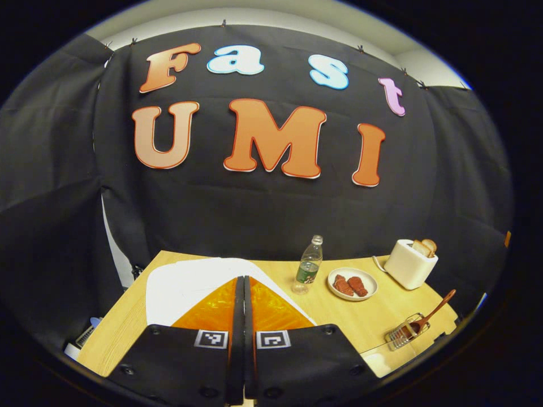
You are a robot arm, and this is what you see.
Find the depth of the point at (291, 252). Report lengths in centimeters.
75.9
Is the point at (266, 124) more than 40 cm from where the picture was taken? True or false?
true
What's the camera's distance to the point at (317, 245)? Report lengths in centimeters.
47.9
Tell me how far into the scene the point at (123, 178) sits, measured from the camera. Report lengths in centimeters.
61.7
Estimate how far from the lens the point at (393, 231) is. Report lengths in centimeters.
80.2
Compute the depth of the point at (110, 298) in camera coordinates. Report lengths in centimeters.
54.7
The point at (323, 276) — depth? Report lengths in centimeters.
60.8
